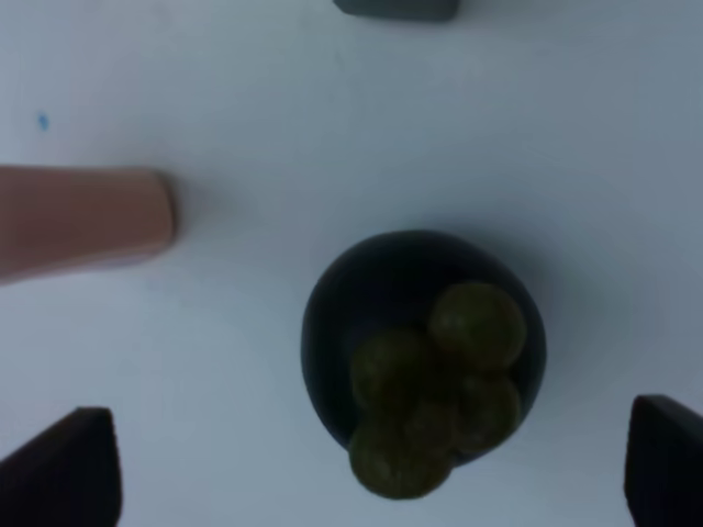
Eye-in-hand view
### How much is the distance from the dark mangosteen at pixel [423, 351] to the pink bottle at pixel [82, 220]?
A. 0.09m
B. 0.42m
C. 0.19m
A

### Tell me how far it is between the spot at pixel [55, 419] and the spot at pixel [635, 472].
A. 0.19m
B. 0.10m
A

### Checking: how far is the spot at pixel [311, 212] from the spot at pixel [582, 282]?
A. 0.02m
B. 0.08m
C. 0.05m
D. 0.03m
B

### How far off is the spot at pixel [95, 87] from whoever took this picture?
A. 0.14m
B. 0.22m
B

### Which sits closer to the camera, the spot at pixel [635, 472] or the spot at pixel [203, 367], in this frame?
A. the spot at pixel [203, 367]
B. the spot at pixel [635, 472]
B

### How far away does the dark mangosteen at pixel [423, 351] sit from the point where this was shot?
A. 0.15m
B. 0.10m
A

